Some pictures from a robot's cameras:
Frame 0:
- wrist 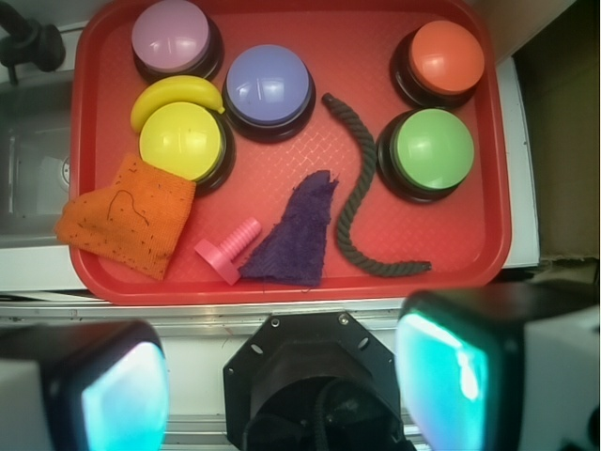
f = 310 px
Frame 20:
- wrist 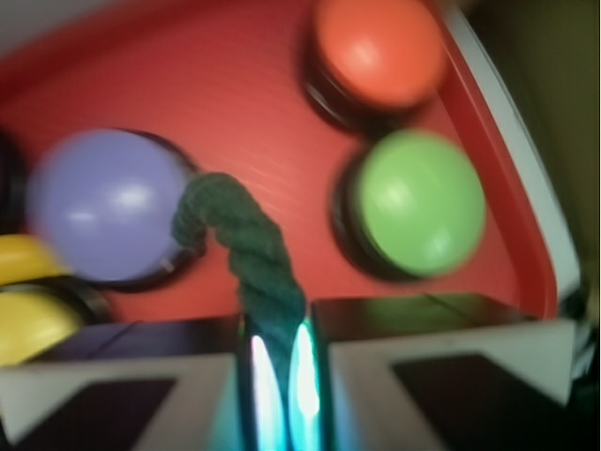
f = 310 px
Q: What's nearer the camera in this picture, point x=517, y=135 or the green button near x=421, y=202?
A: the green button near x=421, y=202
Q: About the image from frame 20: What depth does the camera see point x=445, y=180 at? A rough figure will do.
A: 158 mm
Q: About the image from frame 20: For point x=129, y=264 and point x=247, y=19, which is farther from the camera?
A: point x=247, y=19
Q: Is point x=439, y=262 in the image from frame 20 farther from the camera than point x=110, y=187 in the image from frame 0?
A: no
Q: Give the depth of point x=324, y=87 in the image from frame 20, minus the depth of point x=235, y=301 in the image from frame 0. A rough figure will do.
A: -108 mm
